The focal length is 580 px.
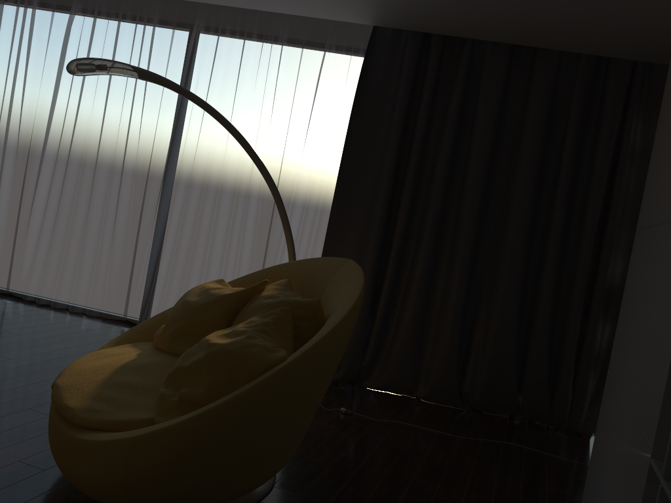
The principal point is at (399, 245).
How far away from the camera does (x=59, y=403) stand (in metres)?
2.04

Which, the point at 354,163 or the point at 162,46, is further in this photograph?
the point at 162,46

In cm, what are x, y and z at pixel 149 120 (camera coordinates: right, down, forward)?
(-202, -102, 469)

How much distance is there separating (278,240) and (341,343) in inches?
103

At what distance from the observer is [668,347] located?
1744 millimetres

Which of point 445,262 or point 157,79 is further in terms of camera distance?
point 445,262

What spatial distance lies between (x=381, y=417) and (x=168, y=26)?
3.48 metres

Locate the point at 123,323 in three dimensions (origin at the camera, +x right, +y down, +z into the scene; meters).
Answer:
(-2.27, 0.64, 4.74)

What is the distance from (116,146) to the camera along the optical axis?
4.69m

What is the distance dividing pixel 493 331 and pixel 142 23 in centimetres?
370

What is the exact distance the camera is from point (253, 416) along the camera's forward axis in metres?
1.81

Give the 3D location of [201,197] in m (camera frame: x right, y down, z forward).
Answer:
(-1.58, -0.39, 4.63)

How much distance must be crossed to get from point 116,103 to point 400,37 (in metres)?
2.44

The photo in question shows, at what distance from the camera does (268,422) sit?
1872 mm

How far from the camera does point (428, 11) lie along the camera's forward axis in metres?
3.46

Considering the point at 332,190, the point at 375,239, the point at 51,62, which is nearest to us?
the point at 375,239

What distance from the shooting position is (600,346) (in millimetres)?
3870

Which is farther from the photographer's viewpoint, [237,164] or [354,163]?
[237,164]

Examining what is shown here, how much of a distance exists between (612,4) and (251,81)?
280 centimetres

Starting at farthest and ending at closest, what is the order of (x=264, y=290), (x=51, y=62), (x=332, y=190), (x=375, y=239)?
(x=51, y=62) → (x=332, y=190) → (x=375, y=239) → (x=264, y=290)

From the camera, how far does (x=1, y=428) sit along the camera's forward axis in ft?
8.34

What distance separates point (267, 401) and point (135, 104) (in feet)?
12.0

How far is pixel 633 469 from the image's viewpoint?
6.18 feet
